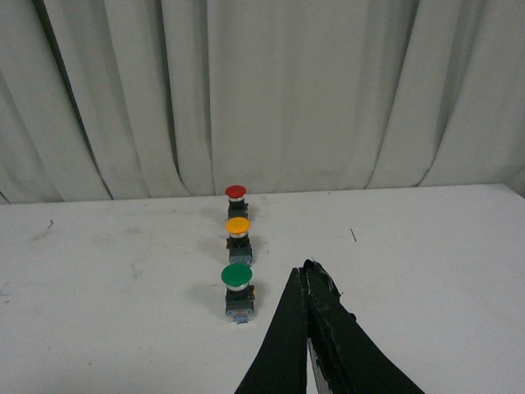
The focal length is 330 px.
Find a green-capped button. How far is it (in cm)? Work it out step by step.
Pixel: (235, 275)
Edge pixels: (221, 275), (251, 275)
Span in the image = 251 - 221 = 30 px
Real span ~ 3.7 cm
Distance = focal length * real span / span in the image = 330 * 3.7 / 30 = 40.7 cm
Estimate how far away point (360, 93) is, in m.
0.59
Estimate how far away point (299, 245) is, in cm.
57.0
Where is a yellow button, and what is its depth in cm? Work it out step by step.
Pixel: (238, 226)
Edge pixels: (225, 225), (249, 225)
Span in the image = 249 - 225 = 24 px
Real span ~ 3.6 cm
Distance = focal length * real span / span in the image = 330 * 3.6 / 24 = 49.5 cm
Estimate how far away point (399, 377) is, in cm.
6.0
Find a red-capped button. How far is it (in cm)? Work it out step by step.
Pixel: (234, 192)
Edge pixels: (225, 191), (245, 191)
Span in the image = 245 - 225 = 20 px
Real span ~ 3.7 cm
Distance = focal length * real span / span in the image = 330 * 3.7 / 20 = 61.0 cm
